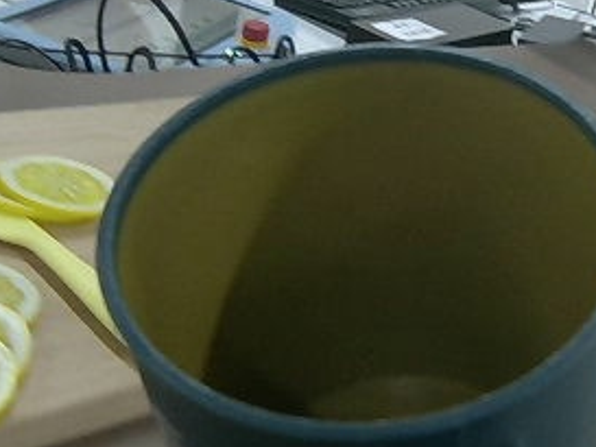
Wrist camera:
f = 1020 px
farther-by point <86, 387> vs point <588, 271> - 10 in
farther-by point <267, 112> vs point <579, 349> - 2 in
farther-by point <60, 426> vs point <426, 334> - 7 in
